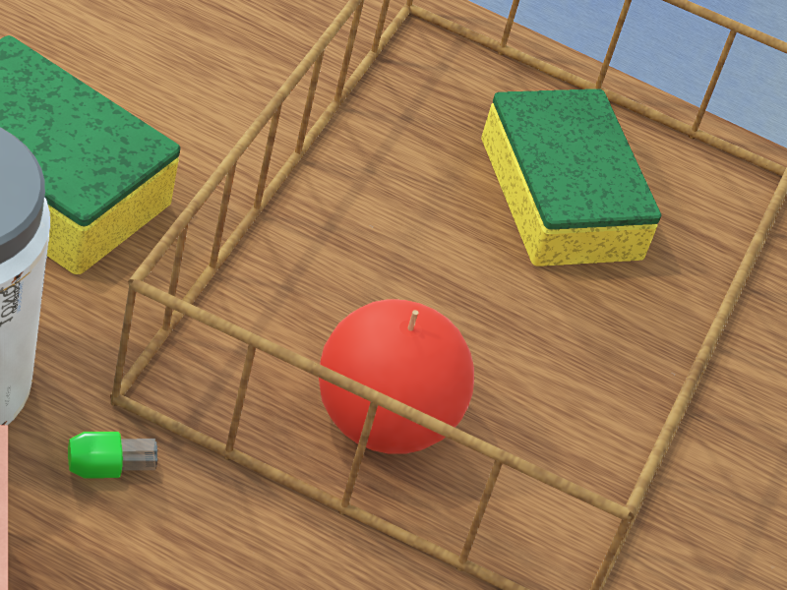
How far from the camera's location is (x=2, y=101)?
99.9 cm

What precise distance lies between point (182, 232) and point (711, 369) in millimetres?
265

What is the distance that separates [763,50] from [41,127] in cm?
163.0

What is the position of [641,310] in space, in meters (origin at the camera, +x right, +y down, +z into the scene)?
(0.118, 0.007, 1.043)

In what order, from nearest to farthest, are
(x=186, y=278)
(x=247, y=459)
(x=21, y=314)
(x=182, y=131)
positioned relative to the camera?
(x=21, y=314) < (x=247, y=459) < (x=186, y=278) < (x=182, y=131)

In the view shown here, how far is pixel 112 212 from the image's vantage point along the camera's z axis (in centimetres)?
97.7

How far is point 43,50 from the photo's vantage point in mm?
1085

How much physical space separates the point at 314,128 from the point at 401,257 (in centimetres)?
8.7

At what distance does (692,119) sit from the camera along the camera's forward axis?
1.15 metres

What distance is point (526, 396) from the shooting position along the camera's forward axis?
0.99 metres

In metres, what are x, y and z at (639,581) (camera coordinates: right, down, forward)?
(0.105, 0.122, 0.930)

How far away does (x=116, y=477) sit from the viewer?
90.9 cm

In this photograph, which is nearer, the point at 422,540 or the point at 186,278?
the point at 422,540

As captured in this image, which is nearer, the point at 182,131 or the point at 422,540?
the point at 422,540

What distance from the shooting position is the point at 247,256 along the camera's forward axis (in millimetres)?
1016

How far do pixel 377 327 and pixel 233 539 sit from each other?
0.348 ft

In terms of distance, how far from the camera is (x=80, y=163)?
3.221ft

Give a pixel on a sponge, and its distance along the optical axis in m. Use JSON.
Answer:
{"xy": [570, 177], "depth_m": 1.049}
